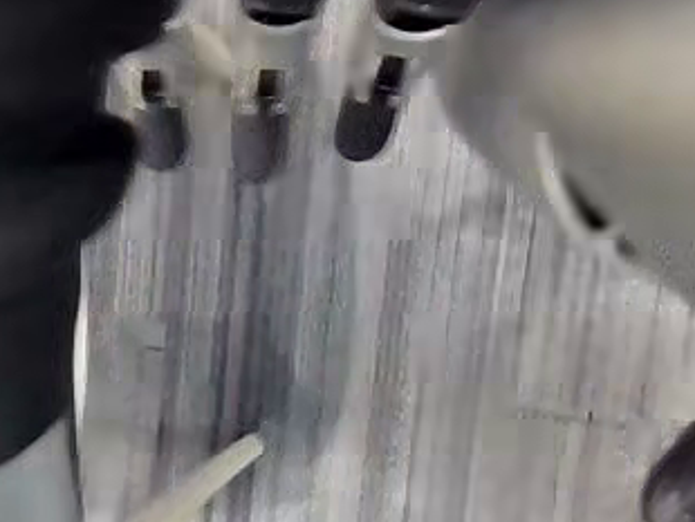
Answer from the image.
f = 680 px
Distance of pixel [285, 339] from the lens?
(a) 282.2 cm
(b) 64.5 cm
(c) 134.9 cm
b
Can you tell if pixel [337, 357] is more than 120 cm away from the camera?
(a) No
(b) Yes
a
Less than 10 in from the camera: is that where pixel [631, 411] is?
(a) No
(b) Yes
a
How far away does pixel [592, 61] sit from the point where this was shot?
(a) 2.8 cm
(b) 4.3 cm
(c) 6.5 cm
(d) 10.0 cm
d
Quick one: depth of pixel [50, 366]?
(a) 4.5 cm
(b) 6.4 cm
b
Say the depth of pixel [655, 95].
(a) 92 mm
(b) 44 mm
a
